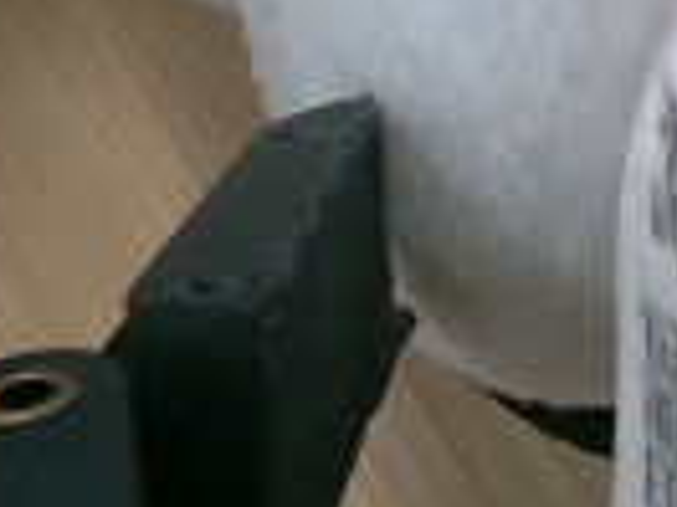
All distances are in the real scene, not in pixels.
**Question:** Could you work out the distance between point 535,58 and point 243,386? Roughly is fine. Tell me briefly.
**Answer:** Point 535,58 and point 243,386 are 51 mm apart.

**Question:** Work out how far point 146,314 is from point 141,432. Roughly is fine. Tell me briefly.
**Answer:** Straight-line distance, point 146,314 to point 141,432: 8 mm.

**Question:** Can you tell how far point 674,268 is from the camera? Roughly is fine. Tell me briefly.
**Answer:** The distance between the lens and point 674,268 is 74 mm.

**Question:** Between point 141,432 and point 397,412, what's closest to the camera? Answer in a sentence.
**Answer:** In this photo, of point 141,432 and point 397,412, the one closer to the camera is point 141,432.

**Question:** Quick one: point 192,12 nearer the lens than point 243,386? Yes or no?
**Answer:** no

